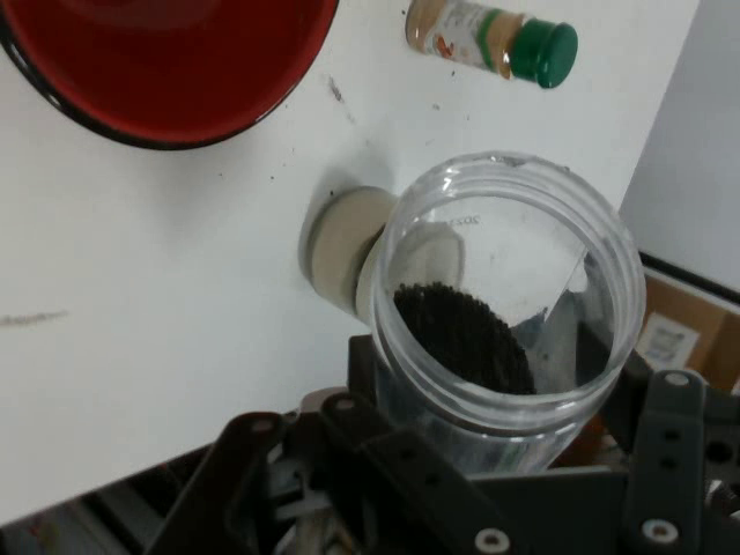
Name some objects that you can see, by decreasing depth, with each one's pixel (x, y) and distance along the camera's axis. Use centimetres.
cardboard box: [683, 326]; 135.6 cm
spice bottle: [502, 42]; 40.1 cm
red bowl: [160, 74]; 29.0 cm

